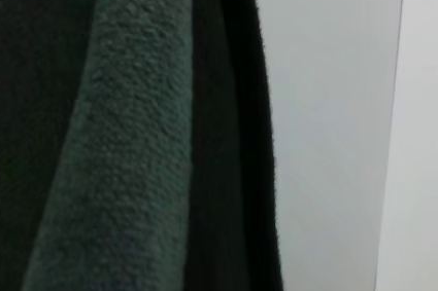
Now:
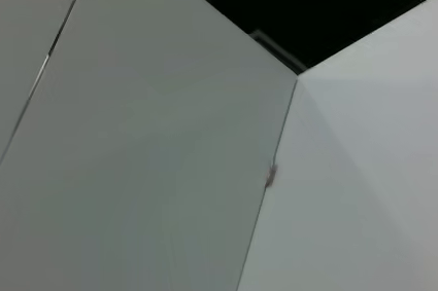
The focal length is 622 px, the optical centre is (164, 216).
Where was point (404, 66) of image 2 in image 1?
out of view
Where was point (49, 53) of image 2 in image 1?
out of view
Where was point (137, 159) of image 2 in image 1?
out of view
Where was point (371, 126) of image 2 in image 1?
out of view
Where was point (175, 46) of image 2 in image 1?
out of view
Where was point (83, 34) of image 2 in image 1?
out of view
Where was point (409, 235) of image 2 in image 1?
out of view
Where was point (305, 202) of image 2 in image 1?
out of view
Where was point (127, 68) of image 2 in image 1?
out of view
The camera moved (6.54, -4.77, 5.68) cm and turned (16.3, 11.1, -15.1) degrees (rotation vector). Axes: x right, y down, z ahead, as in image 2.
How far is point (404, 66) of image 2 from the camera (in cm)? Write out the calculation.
Match in image 1: out of view, so can't triangulate
Depth ≈ 84.1 cm
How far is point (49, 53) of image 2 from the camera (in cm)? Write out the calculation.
Match in image 1: out of view, so can't triangulate
Depth ≈ 83.8 cm
